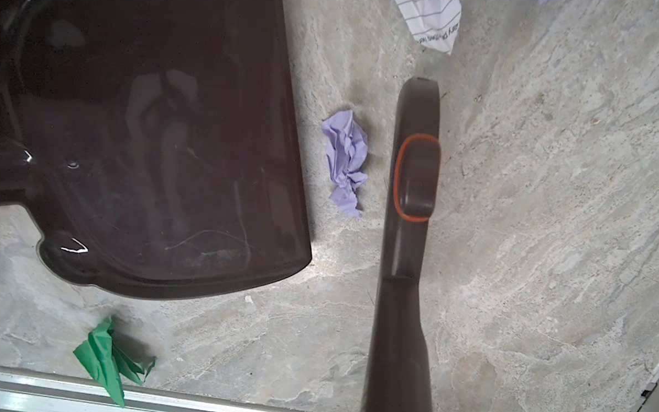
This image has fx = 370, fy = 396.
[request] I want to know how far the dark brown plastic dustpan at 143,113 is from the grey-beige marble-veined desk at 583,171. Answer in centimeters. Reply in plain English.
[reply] The Euclidean distance from the dark brown plastic dustpan at 143,113 to the grey-beige marble-veined desk at 583,171 measures 28.3 cm.
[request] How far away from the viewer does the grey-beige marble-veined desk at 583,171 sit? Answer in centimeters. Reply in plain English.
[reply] In camera coordinates, the grey-beige marble-veined desk at 583,171 has a depth of 25.3 cm.
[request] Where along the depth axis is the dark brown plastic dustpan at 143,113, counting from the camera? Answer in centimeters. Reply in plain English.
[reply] The dark brown plastic dustpan at 143,113 lies at roughly 22.1 cm from the camera.
